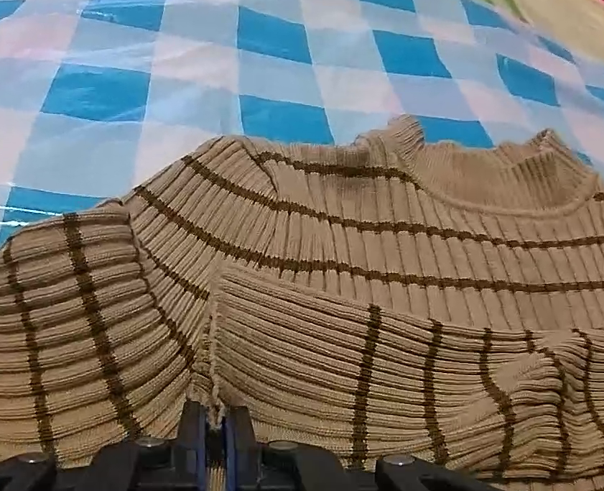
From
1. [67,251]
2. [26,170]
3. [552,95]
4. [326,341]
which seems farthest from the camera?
[552,95]

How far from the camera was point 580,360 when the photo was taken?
0.208m

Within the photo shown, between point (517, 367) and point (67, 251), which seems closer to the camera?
point (67, 251)

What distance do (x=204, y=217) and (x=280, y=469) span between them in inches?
5.63

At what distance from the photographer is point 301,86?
346mm

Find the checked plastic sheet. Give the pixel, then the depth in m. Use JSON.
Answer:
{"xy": [138, 31], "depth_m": 0.330}

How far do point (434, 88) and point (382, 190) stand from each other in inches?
6.13

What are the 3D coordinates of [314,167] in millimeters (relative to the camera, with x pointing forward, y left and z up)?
(257, -7, 38)

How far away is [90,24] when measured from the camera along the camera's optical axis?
321mm

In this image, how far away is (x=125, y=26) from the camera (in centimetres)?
32.9

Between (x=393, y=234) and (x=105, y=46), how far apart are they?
212 mm

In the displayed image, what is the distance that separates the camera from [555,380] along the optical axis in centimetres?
19.4

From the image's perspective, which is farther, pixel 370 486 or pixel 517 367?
pixel 517 367

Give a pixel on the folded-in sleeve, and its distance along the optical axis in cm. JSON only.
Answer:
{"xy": [390, 361], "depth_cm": 19.6}

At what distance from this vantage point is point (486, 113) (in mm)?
366

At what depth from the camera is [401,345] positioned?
0.654ft

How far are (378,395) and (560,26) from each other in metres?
0.655

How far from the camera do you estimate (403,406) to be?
0.190 meters

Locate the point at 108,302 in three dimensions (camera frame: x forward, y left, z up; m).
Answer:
(0.159, 0.060, -0.017)
